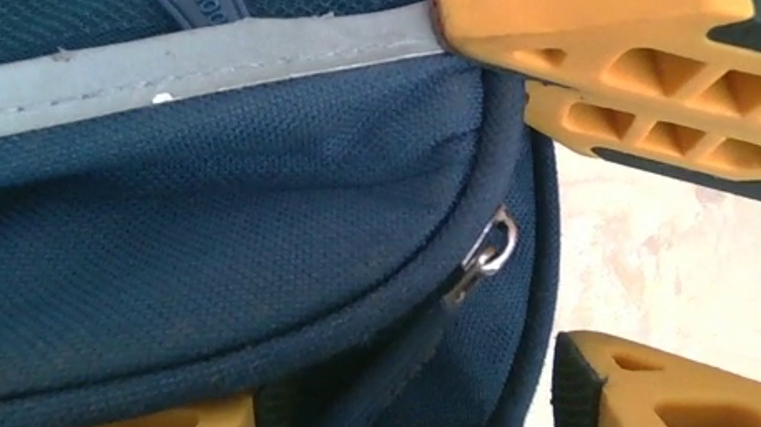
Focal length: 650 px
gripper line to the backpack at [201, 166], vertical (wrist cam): 3.2cm up
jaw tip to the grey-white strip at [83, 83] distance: 6.1cm
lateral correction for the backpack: Left
